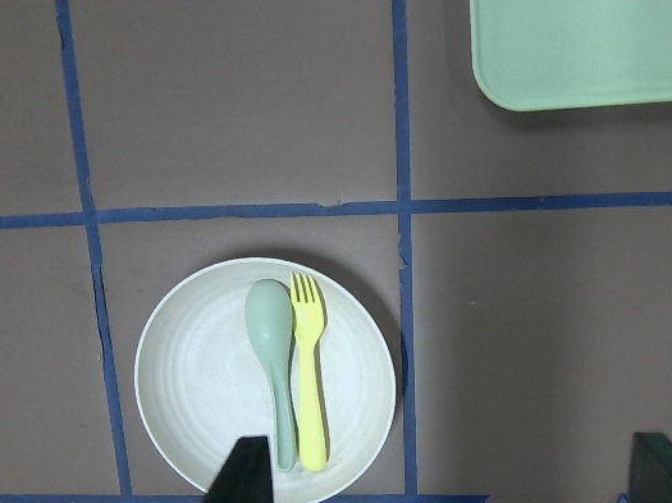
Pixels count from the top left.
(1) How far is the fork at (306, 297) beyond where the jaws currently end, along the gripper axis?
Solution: 28.7 centimeters
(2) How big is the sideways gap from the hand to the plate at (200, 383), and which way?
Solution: left by 18.1 centimeters
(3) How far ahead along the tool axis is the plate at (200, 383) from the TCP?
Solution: 30.0 centimeters
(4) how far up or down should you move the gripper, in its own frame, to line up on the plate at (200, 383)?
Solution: down by 8.8 centimeters
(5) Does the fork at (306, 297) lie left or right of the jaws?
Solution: left
